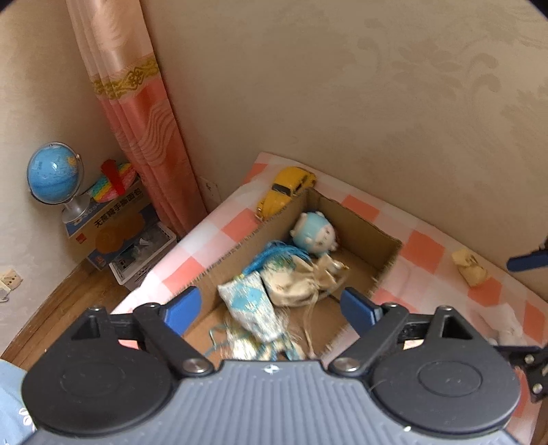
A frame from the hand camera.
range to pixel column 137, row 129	0.544 meters.
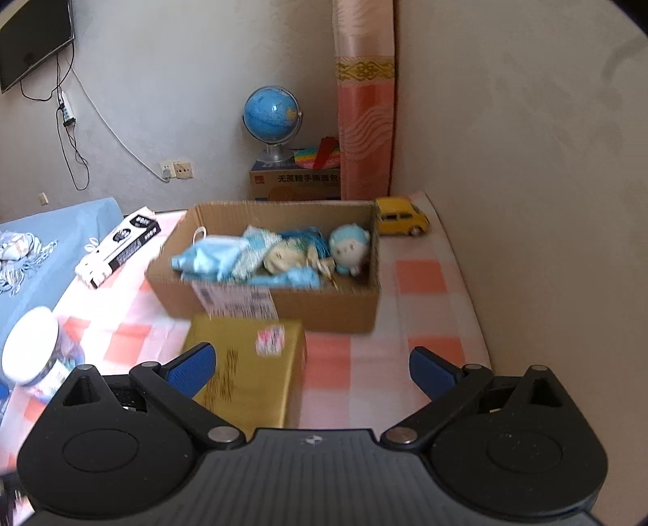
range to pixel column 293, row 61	0.916 meters.
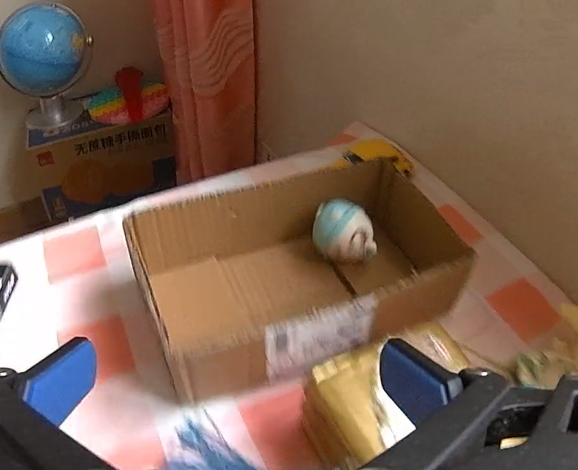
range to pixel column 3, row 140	1.045 meters.
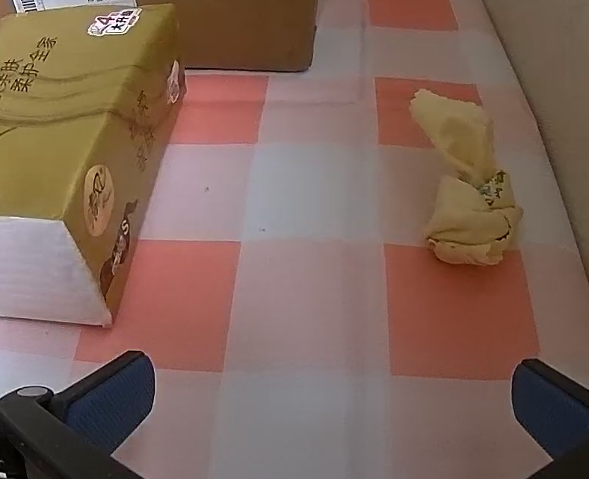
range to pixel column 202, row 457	0.163 meters.
